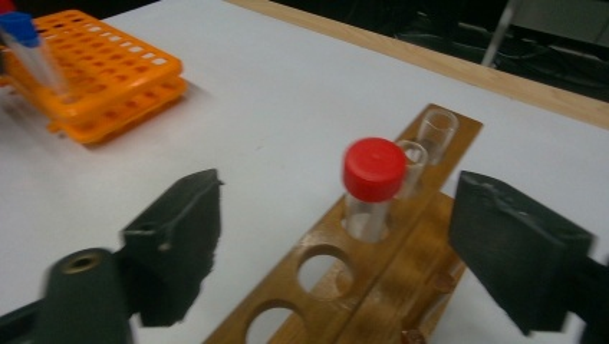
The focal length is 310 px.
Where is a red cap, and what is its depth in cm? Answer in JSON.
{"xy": [375, 158], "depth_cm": 10.3}
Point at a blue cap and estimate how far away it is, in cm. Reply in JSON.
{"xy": [16, 20], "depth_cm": 22.3}
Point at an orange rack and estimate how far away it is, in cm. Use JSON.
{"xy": [121, 75], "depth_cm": 30.6}
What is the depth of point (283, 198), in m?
0.257
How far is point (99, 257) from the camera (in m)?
0.061
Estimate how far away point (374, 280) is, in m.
0.122
